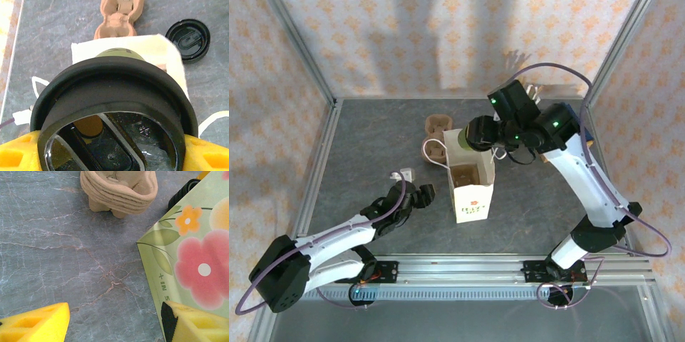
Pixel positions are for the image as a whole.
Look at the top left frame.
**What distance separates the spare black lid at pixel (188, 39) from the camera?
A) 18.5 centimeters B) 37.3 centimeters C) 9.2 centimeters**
B

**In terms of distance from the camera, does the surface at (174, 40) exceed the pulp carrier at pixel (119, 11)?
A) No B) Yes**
A

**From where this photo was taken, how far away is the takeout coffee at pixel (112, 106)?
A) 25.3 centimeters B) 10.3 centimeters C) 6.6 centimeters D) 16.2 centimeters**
C

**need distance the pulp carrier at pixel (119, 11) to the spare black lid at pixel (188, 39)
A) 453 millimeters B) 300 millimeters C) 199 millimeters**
C

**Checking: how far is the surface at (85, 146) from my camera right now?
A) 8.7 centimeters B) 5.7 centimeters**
A

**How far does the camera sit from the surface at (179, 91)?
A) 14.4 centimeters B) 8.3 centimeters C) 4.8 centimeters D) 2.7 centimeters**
B

